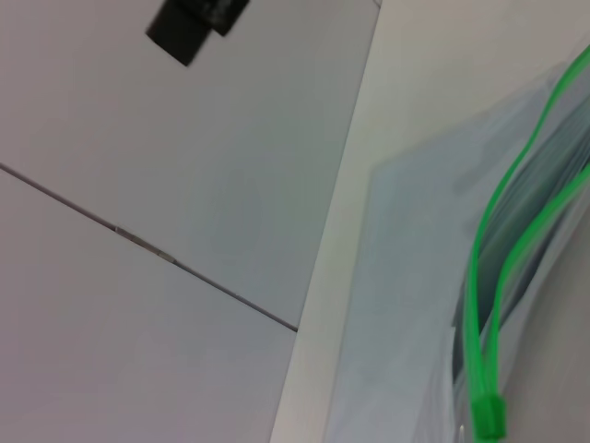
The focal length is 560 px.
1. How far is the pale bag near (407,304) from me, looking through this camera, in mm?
380 mm
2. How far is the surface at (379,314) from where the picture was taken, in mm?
397 mm
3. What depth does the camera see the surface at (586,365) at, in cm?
26.6 cm
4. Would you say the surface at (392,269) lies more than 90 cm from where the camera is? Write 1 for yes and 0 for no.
0
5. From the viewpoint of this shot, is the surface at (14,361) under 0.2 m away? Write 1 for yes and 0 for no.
0
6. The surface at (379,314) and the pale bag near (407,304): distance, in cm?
2.5 cm
